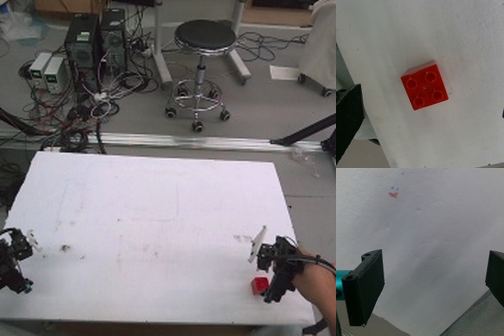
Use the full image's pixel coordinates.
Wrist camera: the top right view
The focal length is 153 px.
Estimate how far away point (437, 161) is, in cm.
18.4
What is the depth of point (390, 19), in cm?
14.8
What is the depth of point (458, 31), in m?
0.149
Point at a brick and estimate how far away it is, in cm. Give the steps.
Position in the image: (425, 90)
Opposite edges: (406, 92), (441, 79)
Apparent span = √((441 - 406)² + (92 - 79)²) = 37 px
Actual span ≈ 3.1 cm
Depth = focal length × actual span / apparent span = 153 × 3.1 / 37 = 12.8 cm
